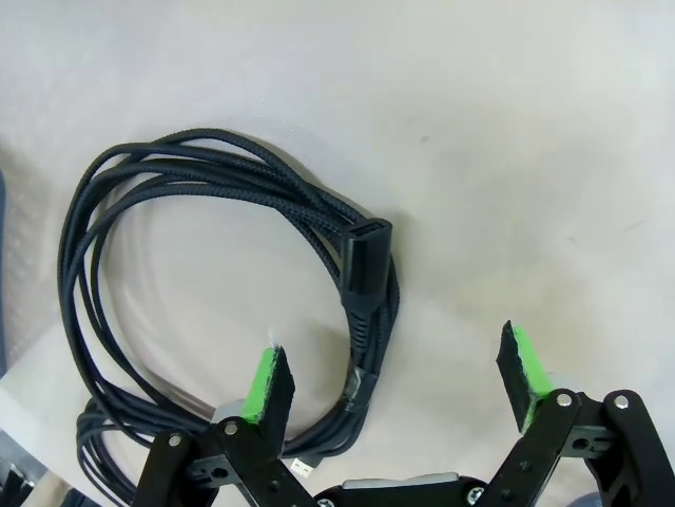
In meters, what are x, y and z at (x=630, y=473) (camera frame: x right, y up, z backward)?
(0.071, -0.052, -0.063)

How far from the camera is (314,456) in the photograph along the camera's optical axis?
195 millimetres

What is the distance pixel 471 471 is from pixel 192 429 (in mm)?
168

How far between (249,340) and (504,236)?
125 millimetres

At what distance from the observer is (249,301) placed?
17.1 cm

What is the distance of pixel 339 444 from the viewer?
0.18m

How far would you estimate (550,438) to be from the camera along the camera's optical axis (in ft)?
0.25

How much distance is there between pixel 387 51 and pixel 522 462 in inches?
5.39

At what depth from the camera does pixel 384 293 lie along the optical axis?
5.56 inches

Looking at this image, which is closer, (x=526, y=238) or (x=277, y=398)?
(x=277, y=398)

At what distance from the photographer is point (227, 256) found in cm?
16.4

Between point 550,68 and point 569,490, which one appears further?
point 569,490

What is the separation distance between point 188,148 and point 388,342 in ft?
0.38

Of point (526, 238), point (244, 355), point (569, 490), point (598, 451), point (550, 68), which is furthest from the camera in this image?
point (569, 490)

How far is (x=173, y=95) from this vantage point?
5.52 inches

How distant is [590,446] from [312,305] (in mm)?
123

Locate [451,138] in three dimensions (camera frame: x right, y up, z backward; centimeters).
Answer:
(4.3, 4.6, -13.6)

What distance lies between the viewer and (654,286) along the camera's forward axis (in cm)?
14.6

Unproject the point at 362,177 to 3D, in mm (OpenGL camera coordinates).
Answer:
(9, 31, -146)

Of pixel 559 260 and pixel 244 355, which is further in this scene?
pixel 244 355

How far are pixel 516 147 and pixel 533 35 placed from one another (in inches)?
1.84

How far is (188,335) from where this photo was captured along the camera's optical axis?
18.2 centimetres

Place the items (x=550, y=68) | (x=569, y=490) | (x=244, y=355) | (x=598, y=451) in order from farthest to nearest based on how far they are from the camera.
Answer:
(x=569, y=490) → (x=244, y=355) → (x=550, y=68) → (x=598, y=451)
